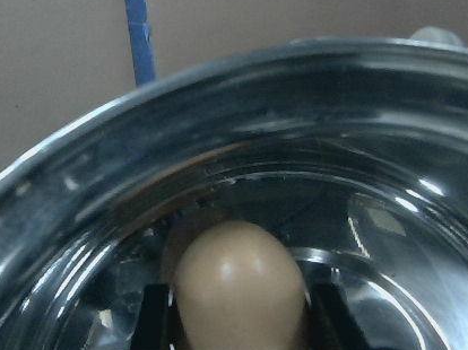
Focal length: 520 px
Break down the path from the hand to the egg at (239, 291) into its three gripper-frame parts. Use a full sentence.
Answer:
Seen from the gripper's frame, the fingertips reach the egg at (239, 291) by moving 0.002 meters to the left, 0.017 meters up and 0.021 meters back.
